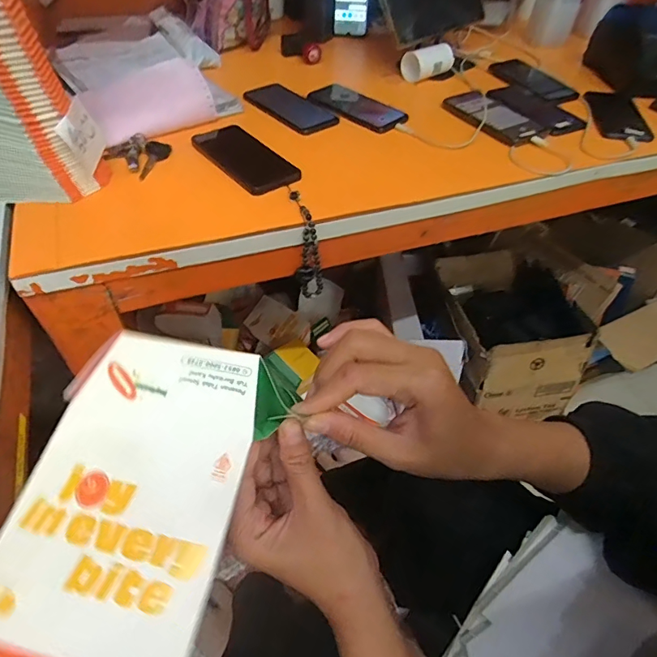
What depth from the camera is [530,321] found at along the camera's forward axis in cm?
108.2

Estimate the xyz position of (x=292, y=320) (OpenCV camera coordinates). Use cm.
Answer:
(-9.1, -1.9, 115.1)

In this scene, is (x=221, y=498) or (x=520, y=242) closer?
(x=221, y=498)

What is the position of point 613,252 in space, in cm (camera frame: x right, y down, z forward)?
(78.7, -20.9, 125.8)

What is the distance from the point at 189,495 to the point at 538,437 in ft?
0.75

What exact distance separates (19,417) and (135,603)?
0.31 meters

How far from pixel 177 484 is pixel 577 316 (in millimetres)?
1018

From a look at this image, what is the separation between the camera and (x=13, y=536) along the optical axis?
0.22 metres

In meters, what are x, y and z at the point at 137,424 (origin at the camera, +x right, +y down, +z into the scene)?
(-0.101, 0.051, 0.240)

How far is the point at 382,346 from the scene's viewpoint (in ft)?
0.81

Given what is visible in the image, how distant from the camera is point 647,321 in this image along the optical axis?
113.2 centimetres

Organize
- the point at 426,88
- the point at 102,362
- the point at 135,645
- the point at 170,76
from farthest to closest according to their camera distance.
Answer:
the point at 426,88, the point at 170,76, the point at 102,362, the point at 135,645

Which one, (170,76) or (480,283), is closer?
(170,76)

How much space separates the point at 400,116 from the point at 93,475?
69.8cm

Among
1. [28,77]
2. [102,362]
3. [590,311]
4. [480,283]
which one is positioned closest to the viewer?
[102,362]

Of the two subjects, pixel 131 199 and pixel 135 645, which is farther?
pixel 131 199

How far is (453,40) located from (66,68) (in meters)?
0.73

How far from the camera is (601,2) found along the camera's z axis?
3.132ft

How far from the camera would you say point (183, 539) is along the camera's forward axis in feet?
0.70

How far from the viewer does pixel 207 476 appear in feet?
0.74

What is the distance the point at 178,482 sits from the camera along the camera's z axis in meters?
0.23

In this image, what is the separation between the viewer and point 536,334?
1050 mm

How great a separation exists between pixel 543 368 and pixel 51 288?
94.2 centimetres
